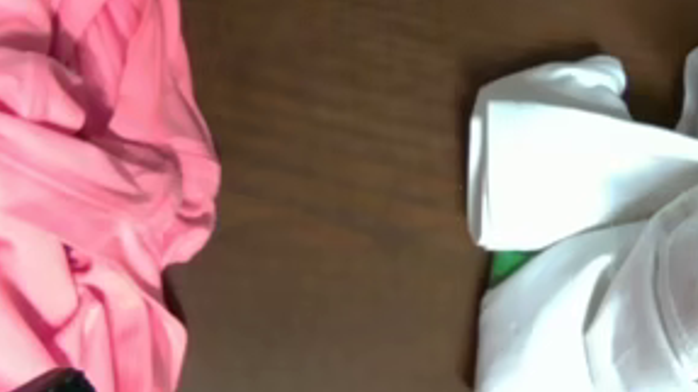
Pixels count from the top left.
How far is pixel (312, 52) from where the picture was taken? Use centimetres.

36.5 cm

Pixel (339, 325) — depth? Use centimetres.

35.4 cm

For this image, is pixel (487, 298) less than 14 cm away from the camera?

no

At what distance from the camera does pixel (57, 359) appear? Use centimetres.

30.2 cm

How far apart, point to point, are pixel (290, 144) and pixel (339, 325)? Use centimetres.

8.2 cm

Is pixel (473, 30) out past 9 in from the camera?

yes

